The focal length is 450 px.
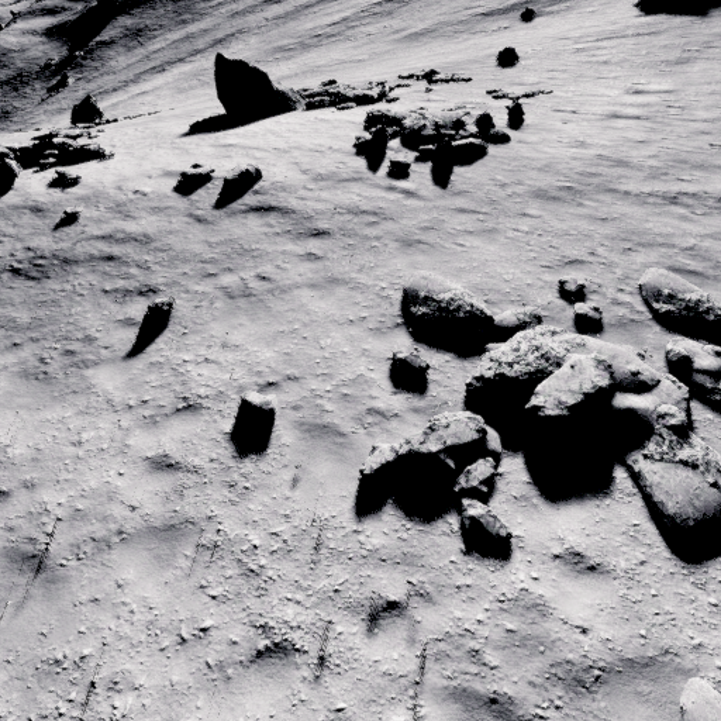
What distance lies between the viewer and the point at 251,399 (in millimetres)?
7257

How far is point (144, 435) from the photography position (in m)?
7.22

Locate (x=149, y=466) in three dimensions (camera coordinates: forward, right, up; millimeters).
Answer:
(6786, -3174, -1632)

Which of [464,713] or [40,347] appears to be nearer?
[464,713]

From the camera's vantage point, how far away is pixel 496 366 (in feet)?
23.9

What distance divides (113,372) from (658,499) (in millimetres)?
9128

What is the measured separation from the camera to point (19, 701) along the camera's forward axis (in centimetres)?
467

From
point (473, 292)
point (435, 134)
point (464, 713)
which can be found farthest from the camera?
point (435, 134)

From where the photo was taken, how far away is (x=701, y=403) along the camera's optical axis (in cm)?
709

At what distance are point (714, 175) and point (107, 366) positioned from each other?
1597 centimetres

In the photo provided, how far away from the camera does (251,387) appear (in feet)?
25.6

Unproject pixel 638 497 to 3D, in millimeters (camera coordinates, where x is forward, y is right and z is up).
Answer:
(5940, 3810, -1894)

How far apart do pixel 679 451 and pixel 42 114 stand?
10408 centimetres

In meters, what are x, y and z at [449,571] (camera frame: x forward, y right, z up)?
(5.31, 1.10, -2.59)

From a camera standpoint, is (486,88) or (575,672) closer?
(575,672)

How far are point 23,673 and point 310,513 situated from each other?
3.58 metres

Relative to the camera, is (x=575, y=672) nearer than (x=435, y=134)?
Yes

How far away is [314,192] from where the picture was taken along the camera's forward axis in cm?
1331

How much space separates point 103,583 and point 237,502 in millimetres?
1844

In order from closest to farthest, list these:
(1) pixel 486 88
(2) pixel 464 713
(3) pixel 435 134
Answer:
(2) pixel 464 713 < (3) pixel 435 134 < (1) pixel 486 88

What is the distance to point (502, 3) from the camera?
40972mm

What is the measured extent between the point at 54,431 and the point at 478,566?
6985 mm

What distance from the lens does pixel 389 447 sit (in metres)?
6.47
